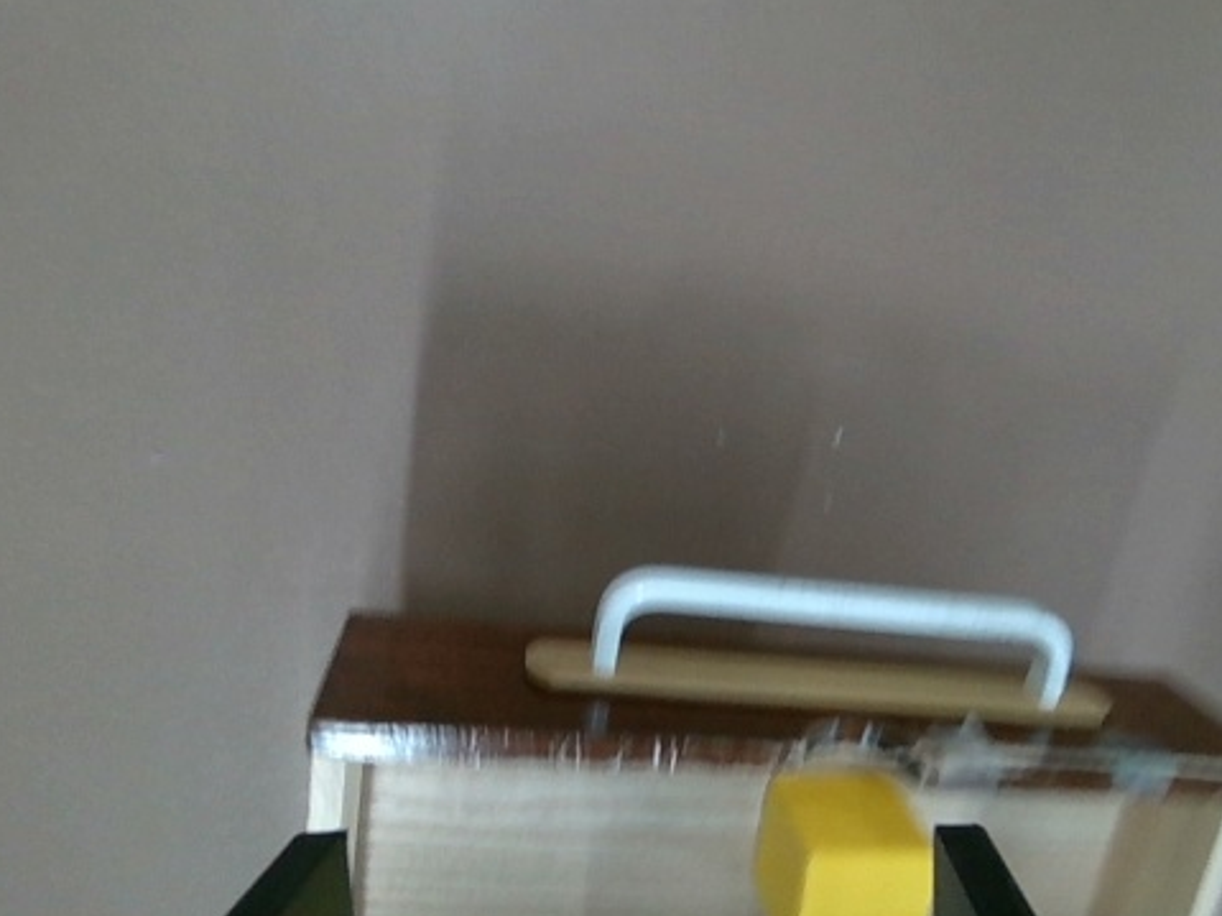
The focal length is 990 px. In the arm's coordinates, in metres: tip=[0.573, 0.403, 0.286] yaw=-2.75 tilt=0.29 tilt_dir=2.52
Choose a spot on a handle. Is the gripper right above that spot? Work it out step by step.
Handle: pixel (659, 588)
Where the gripper would land: (573, 393)
Error right in the image: about 0.020 m
Error up in the image: about -0.025 m
Image right, in the arm's axes = (cos(yaw), sin(yaw)) = (cos(-2.75), sin(-2.75)) = (-0.924, -0.382)
Image up, in the arm's axes = (-sin(yaw), cos(yaw)) = (0.382, -0.924)
Move = error right * image right + error up * image up = 0.020 * (-0.924, -0.382) + (-0.025) * (0.382, -0.924) = (-0.028, 0.015) m
Target = tip + move = (0.573, 0.403) + (-0.028, 0.015) = (0.545, 0.418) m
Distance to move = sqrt((-0.028)^2 + 0.015^2) = 0.032 m
Lined up (within 0.02 m)? 0.032 >= 0.02, so no
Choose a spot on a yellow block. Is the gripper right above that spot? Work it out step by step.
Yellow block: pixel (845, 856)
Where the gripper would land: (573, 393)
Error right in the image: about 0.075 m
Error up in the image: about -0.113 m
Image right, in the arm's axes = (cos(yaw), sin(yaw)) = (cos(-2.75), sin(-2.75)) = (-0.924, -0.382)
Image up, in the arm's axes = (-sin(yaw), cos(yaw)) = (0.382, -0.924)
Move = error right * image right + error up * image up = 0.075 * (-0.924, -0.382) + (-0.113) * (0.382, -0.924) = (-0.112, 0.076) m
Target = tip + move = (0.573, 0.403) + (-0.112, 0.076) = (0.461, 0.479) m
Distance to move = sqrt((-0.112)^2 + 0.076^2) = 0.135 m
Lined up (within 0.02 m)? 0.135 >= 0.02, so no
